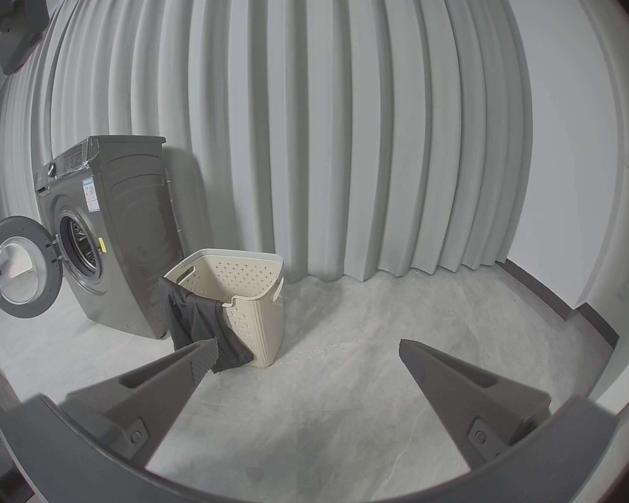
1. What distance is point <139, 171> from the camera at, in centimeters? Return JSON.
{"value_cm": 55.2}
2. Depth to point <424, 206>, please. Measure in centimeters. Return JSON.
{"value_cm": 101.0}
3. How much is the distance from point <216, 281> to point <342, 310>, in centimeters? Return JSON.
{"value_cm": 60.0}
